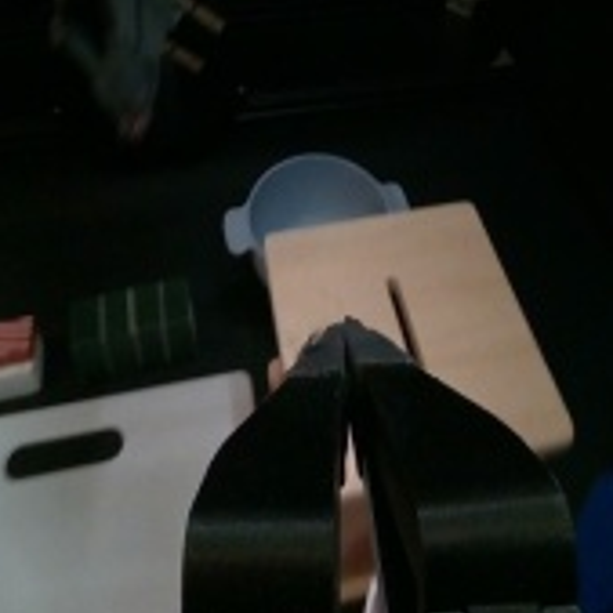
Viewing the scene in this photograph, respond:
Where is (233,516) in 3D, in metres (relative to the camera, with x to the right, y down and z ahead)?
(-0.009, 0.021, 0.075)

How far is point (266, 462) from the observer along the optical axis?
0.08m

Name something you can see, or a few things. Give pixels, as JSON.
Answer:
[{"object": "wooden box", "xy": [451, 331]}]

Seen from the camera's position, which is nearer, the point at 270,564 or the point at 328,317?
the point at 270,564

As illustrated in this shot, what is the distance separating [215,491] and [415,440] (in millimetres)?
31

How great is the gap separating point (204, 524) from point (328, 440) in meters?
0.02

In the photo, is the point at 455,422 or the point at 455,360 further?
the point at 455,360

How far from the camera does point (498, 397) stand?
28.3 centimetres

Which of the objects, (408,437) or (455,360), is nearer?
(408,437)

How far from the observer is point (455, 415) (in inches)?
3.64

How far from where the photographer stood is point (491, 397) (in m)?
0.28

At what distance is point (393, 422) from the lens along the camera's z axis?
0.09 m

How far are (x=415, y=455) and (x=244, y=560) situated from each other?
2.8 cm

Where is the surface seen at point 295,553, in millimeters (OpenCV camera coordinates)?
(-1, 23, 72)

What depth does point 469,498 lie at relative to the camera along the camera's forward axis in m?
0.07

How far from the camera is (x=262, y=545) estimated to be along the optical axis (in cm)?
7.3

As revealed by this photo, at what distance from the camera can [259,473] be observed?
82 millimetres

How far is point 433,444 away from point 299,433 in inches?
0.82
